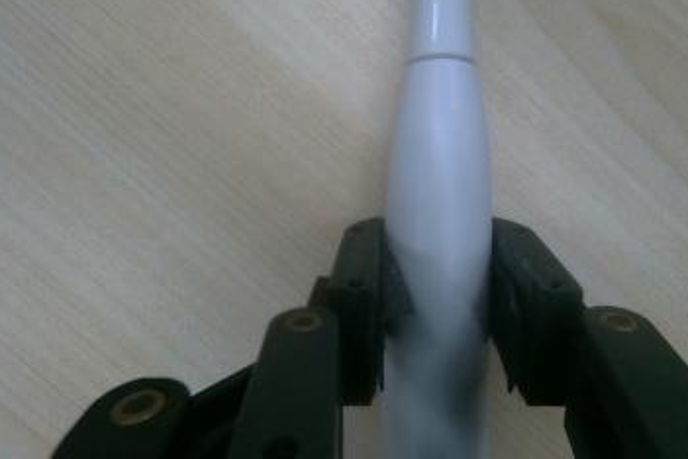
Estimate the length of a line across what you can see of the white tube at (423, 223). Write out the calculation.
Actual span ≈ 2.2 cm
Opposite edges: (385, 223), (491, 223)
Apparent span = 491 - 385 = 106 px
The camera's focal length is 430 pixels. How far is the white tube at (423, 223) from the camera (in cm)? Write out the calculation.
Depth = focal length · actual span / apparent span = 430 · 2.2 / 106 = 8.9 cm
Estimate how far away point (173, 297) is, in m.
0.119
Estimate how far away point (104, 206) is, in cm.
11.8
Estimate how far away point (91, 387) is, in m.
0.121
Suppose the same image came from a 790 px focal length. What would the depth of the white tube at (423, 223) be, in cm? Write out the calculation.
Depth = focal length · actual span / apparent span = 790 · 2.2 / 106 = 16.4 cm
